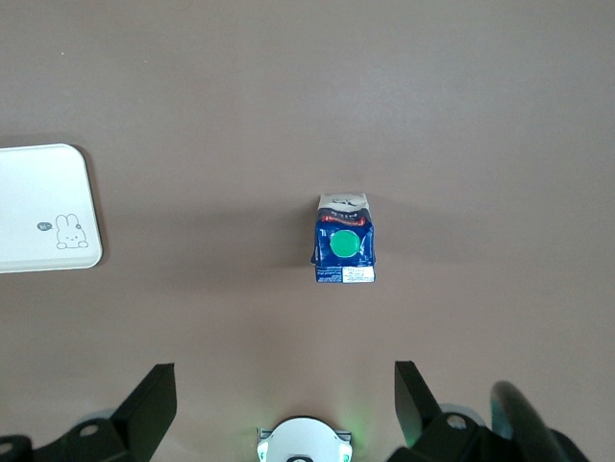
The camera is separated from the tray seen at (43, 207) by 0.653 m.
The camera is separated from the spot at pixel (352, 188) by 0.623 m.
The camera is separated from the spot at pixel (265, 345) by 0.699 m.
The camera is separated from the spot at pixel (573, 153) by 0.589 m.
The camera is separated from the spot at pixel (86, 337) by 0.719 m.
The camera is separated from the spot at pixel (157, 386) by 0.132 m.
